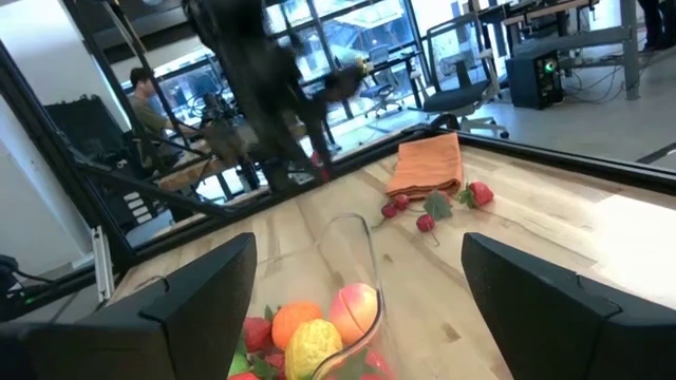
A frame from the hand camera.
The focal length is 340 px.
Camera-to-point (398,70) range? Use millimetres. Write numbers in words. Four thousand millimetres
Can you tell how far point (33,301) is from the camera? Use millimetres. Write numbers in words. Seven hundred two millimetres
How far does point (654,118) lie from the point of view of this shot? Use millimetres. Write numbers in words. Two thousand three hundred thirty-six millimetres
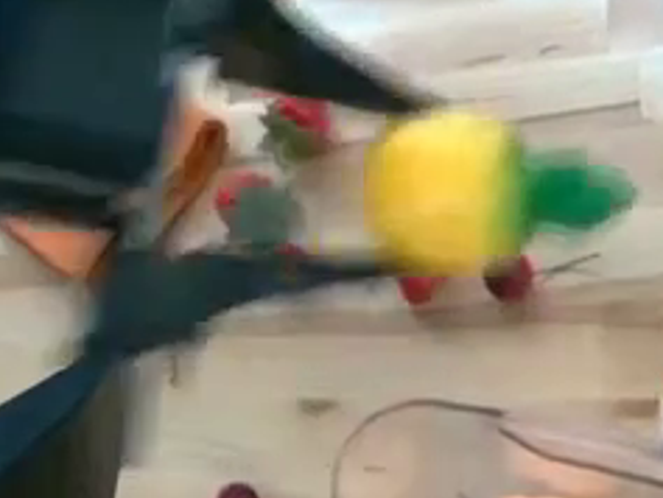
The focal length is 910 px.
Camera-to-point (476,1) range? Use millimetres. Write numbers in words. Four hundred ninety-six millimetres
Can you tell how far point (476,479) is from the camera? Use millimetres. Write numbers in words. Three hundred ninety-one millimetres
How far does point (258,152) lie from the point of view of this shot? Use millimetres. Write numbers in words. Five hundred twelve millimetres
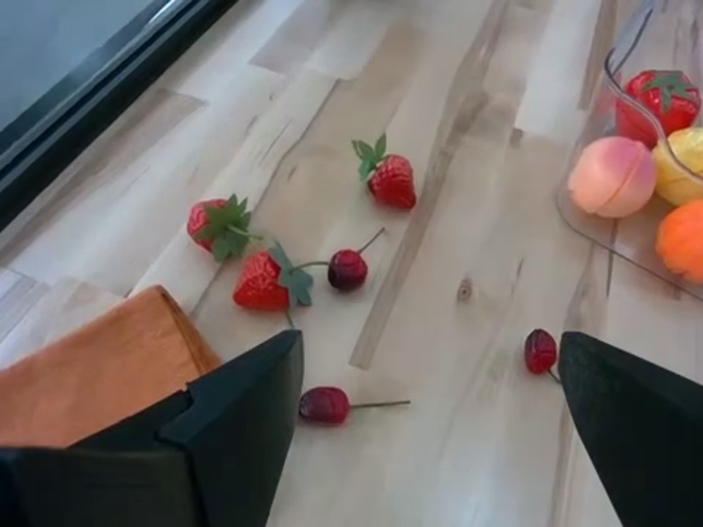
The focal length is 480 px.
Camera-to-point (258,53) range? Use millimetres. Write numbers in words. Four hundred three millimetres
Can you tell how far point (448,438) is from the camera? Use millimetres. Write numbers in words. Two hundred thirty-seven millimetres
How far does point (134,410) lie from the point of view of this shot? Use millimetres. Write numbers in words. Two hundred thirty-two millimetres
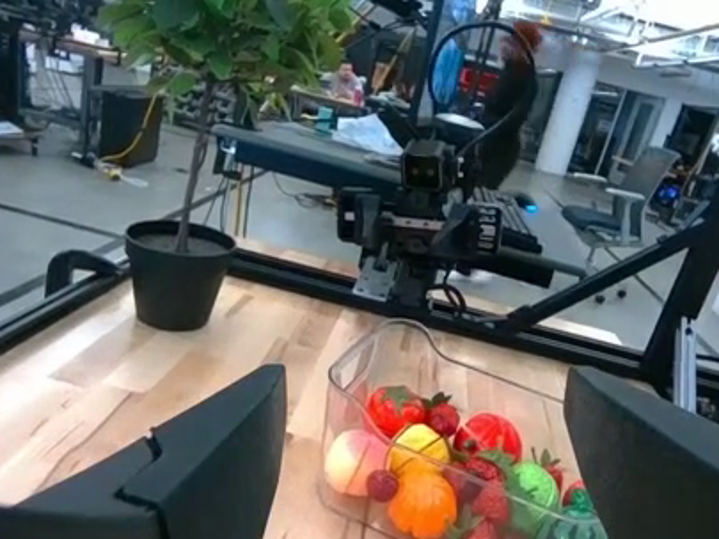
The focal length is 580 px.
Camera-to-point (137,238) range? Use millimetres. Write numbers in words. Six hundred twenty-seven millimetres
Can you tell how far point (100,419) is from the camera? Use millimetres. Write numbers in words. Four hundred twenty-four millimetres
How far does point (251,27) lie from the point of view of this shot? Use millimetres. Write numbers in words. Five hundred thirty-eight millimetres
